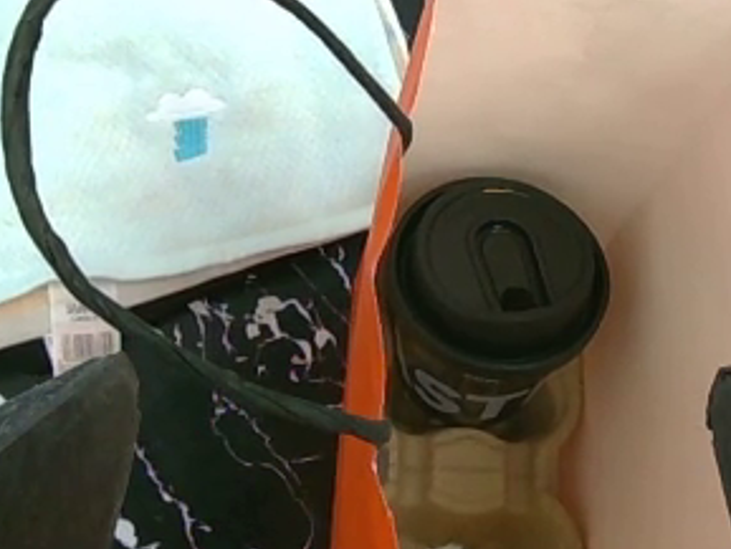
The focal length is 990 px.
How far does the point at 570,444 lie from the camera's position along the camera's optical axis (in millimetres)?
444

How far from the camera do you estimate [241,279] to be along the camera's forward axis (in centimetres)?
50.1

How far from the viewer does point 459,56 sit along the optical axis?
1.054 ft

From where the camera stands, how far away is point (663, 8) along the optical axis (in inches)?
11.56

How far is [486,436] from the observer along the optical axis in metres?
0.438

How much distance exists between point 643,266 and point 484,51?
4.95 inches

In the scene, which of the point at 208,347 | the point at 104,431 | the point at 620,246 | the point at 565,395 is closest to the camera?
the point at 104,431

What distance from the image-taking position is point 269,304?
0.497 meters

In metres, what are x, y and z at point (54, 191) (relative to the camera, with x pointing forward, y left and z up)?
(0.473, 0.145, 0.039)

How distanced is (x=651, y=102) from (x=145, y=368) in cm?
26.8

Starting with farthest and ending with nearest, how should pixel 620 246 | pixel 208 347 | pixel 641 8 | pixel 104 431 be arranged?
pixel 208 347 > pixel 620 246 > pixel 641 8 > pixel 104 431

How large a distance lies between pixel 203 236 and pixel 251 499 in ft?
0.416

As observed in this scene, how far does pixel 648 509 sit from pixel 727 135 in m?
0.143

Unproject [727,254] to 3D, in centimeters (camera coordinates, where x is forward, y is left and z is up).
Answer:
(32.2, -12.1, 0.7)

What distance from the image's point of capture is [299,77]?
508 millimetres

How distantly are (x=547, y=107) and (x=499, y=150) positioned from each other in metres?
0.038

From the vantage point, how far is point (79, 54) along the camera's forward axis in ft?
1.606

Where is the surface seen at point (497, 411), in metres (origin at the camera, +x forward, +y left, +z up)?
(0.421, -0.057, -0.058)

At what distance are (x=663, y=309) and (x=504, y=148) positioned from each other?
0.290ft

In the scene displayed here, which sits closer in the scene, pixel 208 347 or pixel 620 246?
pixel 620 246

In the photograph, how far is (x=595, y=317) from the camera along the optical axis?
38.1 cm

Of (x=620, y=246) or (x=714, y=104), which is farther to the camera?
(x=620, y=246)

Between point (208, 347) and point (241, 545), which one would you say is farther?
point (208, 347)
